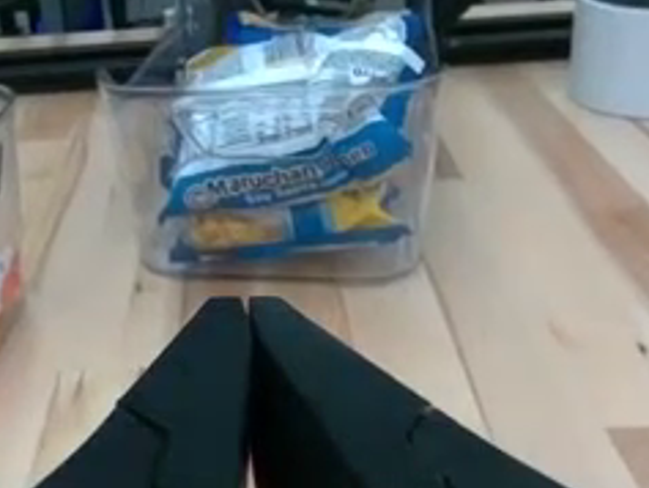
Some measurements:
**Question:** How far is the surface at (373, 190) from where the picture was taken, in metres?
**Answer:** I'd estimate 0.443 metres.

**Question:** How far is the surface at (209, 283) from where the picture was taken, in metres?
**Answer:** I'd estimate 0.454 metres.

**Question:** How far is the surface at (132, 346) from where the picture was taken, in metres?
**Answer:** I'd estimate 0.406 metres.

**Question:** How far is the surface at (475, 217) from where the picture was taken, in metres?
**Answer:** I'd estimate 0.519 metres.

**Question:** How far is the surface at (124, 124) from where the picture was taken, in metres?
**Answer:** I'd estimate 0.410 metres.

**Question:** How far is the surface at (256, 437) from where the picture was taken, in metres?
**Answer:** I'd estimate 0.090 metres.

